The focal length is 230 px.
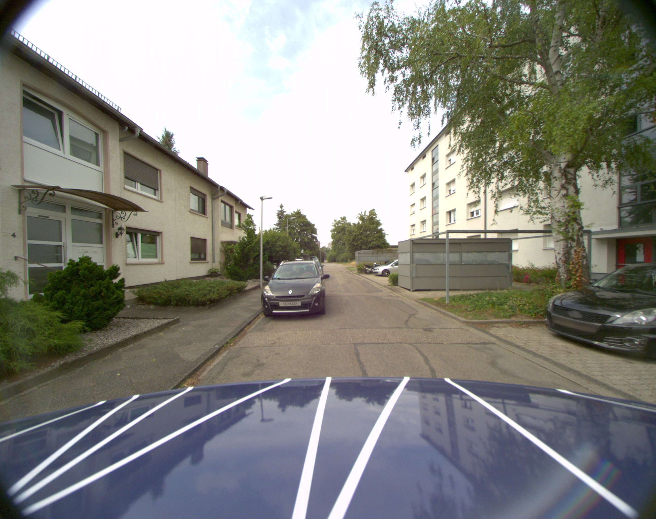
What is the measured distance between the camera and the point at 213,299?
649 cm

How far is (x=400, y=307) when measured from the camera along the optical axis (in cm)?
786

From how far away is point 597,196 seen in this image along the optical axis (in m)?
10.1

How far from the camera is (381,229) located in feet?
96.6

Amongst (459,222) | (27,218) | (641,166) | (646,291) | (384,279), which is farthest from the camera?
(459,222)

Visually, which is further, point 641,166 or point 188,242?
point 188,242

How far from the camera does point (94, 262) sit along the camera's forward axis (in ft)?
22.3

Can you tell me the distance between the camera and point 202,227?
13797 mm

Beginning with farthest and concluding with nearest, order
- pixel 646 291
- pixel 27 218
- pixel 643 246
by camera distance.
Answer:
pixel 643 246
pixel 27 218
pixel 646 291

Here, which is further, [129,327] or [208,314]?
[208,314]

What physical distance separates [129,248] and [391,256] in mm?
22427

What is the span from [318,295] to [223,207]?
43.7 feet

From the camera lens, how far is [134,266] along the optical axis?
9.04 metres

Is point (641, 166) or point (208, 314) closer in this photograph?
point (208, 314)

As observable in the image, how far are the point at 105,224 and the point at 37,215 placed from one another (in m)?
1.55

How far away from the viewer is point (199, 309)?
20.6 feet

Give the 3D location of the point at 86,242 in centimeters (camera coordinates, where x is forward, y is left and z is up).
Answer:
(707, 743, 60)

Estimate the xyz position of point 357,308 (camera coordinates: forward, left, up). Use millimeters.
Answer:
(7589, -948, -1514)

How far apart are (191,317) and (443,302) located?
7.73m

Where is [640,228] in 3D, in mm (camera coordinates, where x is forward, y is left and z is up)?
(8780, -11857, 1281)

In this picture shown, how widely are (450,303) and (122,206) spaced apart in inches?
402

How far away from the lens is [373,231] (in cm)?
2979

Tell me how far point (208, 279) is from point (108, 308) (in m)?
11.0
